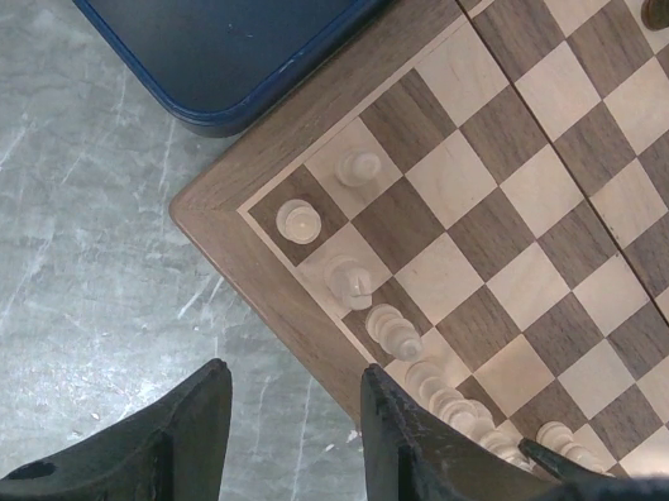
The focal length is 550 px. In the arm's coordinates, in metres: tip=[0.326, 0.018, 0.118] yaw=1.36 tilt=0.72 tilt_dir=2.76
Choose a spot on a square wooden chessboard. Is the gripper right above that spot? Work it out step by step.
Square wooden chessboard: pixel (552, 228)
Spot straight below the gripper: (274, 311)
Offset right in the picture ≈ 0.123 m
Offset up in the picture ≈ 0.037 m
Picture right, in the arm's axes = (cos(yaw), sin(yaw)) = (cos(1.36), sin(1.36)) = (0.209, 0.978)
Picture up, in the arm's axes = (-sin(yaw), cos(yaw)) = (-0.978, 0.209)
Move = offset right × picture right + offset up × picture up = 0.123 × (0.209, 0.978) + 0.037 × (-0.978, 0.209) = (-0.010, 0.128) m
New position = tip + move = (0.326, 0.018) + (-0.010, 0.128) = (0.316, 0.146) m
Distance to move = √((-0.010)² + 0.128²) = 0.128 m
Lined up (within 0.02 m)? 0.128 ≥ 0.02, so no
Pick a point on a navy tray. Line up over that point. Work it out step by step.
Navy tray: pixel (219, 56)
Spot straight below the gripper: (274, 311)
Offset right in the picture ≈ -0.022 m
Offset up in the picture ≈ 0.108 m
Picture right, in the arm's axes = (cos(yaw), sin(yaw)) = (cos(1.36), sin(1.36)) = (0.209, 0.978)
Picture up, in the arm's axes = (-sin(yaw), cos(yaw)) = (-0.978, 0.209)
Move = offset right × picture right + offset up × picture up = -0.022 × (0.209, 0.978) + 0.108 × (-0.978, 0.209) = (-0.110, 0.001) m
New position = tip + move = (0.326, 0.018) + (-0.110, 0.001) = (0.216, 0.019) m
Distance to move = √((-0.110)² + 0.001²) = 0.110 m
Lined up already (within 0.02 m)? 0.110 ≥ 0.02, so no
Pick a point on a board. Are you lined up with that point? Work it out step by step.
Board: pixel (588, 63)
Spot straight below the gripper: (274, 311)
Offset right in the picture ≈ 0.133 m
Offset up in the picture ≈ 0.105 m
Picture right, in the arm's axes = (cos(yaw), sin(yaw)) = (cos(1.36), sin(1.36)) = (0.209, 0.978)
Picture up, in the arm's axes = (-sin(yaw), cos(yaw)) = (-0.978, 0.209)
Move = offset right × picture right + offset up × picture up = 0.133 × (0.209, 0.978) + 0.105 × (-0.978, 0.209) = (-0.075, 0.152) m
New position = tip + move = (0.326, 0.018) + (-0.075, 0.152) = (0.251, 0.170) m
Distance to move = √((-0.075)² + 0.152²) = 0.169 m
Lined up (within 0.02 m)? 0.169 ≥ 0.02, so no
